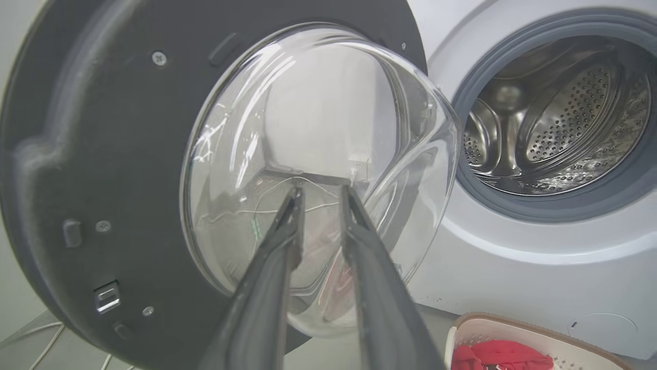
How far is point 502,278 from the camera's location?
1.709 feet

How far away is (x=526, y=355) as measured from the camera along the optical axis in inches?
16.54

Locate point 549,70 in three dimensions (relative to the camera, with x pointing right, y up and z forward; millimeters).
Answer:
(577, 283, 626)

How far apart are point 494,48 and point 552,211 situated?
12.28 inches

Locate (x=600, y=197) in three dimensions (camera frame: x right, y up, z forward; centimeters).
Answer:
(47.4, -3.1, 41.3)

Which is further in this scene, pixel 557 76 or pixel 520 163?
pixel 520 163

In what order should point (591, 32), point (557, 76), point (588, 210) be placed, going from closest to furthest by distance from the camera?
point (591, 32) → point (588, 210) → point (557, 76)

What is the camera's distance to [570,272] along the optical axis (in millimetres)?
462

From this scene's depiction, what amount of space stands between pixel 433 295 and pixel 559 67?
656mm

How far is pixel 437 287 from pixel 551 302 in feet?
0.740

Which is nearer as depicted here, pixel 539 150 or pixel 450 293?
pixel 450 293

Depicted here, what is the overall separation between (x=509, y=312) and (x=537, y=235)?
0.208 metres

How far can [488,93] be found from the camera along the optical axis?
708 millimetres

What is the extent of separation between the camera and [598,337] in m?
0.496

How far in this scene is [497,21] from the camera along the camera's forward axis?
365mm

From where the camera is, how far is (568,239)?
0.452 m

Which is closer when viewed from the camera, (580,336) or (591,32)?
(591,32)

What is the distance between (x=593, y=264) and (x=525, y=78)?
495 mm

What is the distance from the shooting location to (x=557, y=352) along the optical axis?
435 millimetres

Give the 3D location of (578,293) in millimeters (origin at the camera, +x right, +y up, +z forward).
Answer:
(497, -225, 473)

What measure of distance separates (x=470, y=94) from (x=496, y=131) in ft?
1.376

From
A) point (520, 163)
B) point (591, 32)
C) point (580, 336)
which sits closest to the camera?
point (591, 32)

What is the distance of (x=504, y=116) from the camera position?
73.3 cm
